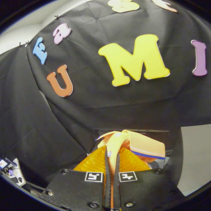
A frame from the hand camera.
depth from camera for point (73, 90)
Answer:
Roughly 756 mm.
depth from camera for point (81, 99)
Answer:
Roughly 797 mm.
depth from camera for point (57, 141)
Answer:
Roughly 957 mm.
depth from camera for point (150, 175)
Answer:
Roughly 52 mm.
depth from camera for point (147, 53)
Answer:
Roughly 413 mm.
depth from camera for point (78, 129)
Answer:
Roughly 1103 mm.
